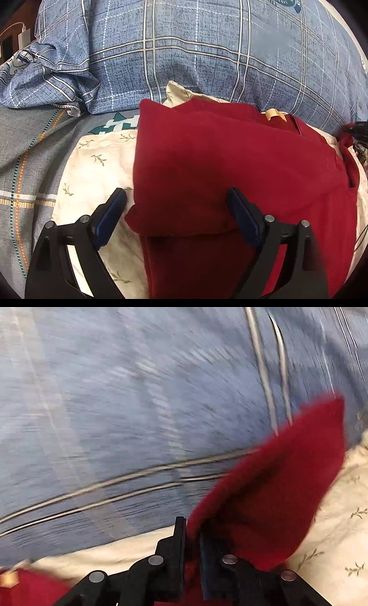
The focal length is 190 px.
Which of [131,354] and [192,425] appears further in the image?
[192,425]

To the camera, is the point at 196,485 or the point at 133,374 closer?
the point at 133,374

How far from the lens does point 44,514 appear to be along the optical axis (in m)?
0.124

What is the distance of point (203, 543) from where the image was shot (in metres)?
0.081

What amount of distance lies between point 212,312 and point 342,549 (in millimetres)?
203

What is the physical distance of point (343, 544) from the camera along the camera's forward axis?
11.2 centimetres

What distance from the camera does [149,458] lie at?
0.116 meters

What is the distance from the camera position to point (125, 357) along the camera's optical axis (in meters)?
0.089

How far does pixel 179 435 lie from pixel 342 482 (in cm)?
18.4

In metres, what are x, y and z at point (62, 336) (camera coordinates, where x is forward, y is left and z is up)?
(0.077, 0.069, 0.070)

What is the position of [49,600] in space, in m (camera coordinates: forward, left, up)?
(0.122, 0.147, -0.149)

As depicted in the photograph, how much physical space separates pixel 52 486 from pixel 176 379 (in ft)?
0.368

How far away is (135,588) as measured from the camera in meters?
0.053

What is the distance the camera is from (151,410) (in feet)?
0.338

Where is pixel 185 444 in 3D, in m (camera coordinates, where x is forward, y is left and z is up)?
(0.114, -0.001, 0.007)

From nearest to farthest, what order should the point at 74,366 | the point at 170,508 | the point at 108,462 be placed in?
the point at 74,366 → the point at 108,462 → the point at 170,508

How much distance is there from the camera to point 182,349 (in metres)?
0.091

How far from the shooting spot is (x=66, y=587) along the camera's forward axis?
0.138 m

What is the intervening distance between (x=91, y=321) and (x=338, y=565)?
0.244 meters

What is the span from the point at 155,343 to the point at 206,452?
0.234 feet

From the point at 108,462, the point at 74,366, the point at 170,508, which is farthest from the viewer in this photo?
the point at 170,508

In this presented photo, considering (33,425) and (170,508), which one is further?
(170,508)

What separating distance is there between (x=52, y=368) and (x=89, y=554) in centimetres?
17.6
